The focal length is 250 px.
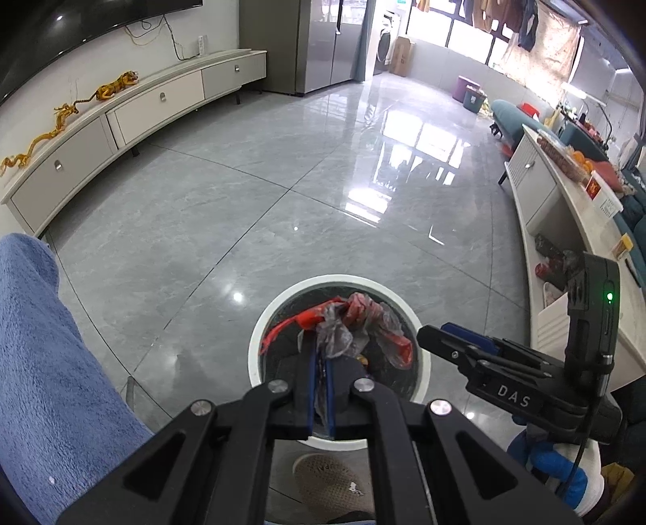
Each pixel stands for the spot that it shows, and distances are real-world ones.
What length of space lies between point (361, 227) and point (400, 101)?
67.52 inches

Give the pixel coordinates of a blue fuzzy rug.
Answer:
(44,363)

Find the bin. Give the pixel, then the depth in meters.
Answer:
[259,323], 0.315 meters

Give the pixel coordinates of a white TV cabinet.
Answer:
(133, 114)

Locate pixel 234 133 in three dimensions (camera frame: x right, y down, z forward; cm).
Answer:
(-44.5, -72.5, 109.4)

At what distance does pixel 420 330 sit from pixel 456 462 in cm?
13.5

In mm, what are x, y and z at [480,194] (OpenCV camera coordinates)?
(822, -402, 1033)

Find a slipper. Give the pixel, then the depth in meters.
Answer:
(332, 484), 0.349 meters

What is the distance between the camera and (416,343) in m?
0.33

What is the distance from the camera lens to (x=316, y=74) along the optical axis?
137.3 centimetres

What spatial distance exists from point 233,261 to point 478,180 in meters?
1.30

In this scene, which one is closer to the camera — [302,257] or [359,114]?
[302,257]

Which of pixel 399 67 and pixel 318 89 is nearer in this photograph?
pixel 318 89

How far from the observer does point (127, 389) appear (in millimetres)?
435

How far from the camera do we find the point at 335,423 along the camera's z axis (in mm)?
67

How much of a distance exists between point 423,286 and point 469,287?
185 millimetres

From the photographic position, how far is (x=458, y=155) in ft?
4.08

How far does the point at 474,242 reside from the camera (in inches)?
32.64

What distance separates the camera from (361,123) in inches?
50.12

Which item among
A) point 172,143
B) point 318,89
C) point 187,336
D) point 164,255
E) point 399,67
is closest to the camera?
point 187,336

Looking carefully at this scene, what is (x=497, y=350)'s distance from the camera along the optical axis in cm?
15.8
